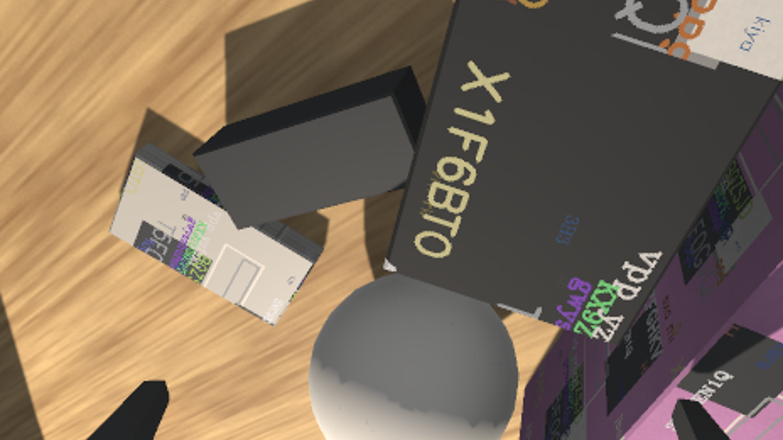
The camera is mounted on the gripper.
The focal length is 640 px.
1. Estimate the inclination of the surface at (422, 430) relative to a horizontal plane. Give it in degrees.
24
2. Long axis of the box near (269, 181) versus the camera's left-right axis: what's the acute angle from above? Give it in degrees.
23
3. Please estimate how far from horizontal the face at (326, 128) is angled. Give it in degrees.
0
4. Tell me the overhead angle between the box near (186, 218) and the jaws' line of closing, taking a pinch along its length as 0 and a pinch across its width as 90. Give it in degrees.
29
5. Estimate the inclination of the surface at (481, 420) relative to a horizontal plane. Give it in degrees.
50
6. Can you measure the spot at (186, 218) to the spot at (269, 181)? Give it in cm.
5
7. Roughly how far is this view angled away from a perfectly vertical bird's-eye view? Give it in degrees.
35
